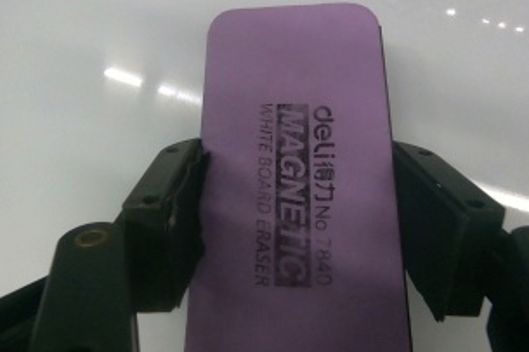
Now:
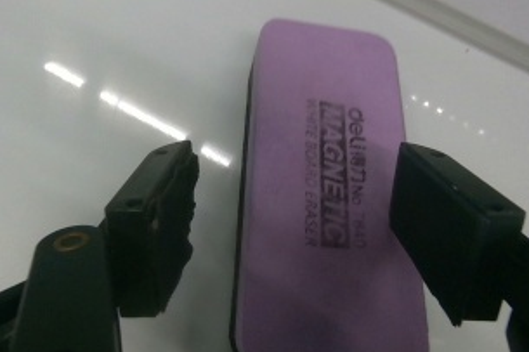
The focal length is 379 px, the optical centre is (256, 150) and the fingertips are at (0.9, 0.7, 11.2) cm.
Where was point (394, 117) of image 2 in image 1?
[376, 108]
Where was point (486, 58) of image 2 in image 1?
out of view
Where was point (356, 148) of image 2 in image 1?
[322, 157]
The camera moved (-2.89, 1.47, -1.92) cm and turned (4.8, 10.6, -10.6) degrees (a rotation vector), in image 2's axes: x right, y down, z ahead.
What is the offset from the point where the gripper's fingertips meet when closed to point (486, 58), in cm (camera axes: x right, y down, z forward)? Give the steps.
Match in image 1: out of view, so can't triangulate
Depth by eye ≈ 18.2 cm
Right of the camera ≈ 11.2 cm
Down from the camera ≈ -4.5 cm
Offset = (right, down, depth) − fingertips = (11.2, -4.5, 18.2) − (0.9, 0.7, 11.2) = (10.3, -5.2, 7.0) cm
Would closing now pinch that exact spot? no
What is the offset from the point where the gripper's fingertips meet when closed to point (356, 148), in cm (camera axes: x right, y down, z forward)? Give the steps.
Match in image 1: (322, 157)
Lens distortion: small
With the camera's turn undone = (322, 157) rotated by (-4.8, -10.6, 10.6) degrees = (246, 194)
Parallax in x = 246 − 356 = -110 px
Pixels from centre = 246 − 256 = -10 px
Depth = (focal length × move right − pixels from centre × move ahead) / parallax = (379 × (-2.89) − (-10) × (-1.92)) / (-110) = (-1095.31 − 19.2) / (-110) = -1114.51 / (-110) = 10.1 cm
Right of the camera = (x − centre x) × depth / focal length = (356 − 256) × 10.1 / 379 = 2.7 cm
Down from the camera = (y − centre y) × depth / focal length = (148 − 150) × 10.1 / 379 = -0.1 cm
Offset = (right, down, depth) − fingertips = (2.7, -0.1, 10.1) − (0.9, 0.7, 11.2) = (1.8, -0.8, -1.1) cm
Would closing now pinch that exact spot? maybe
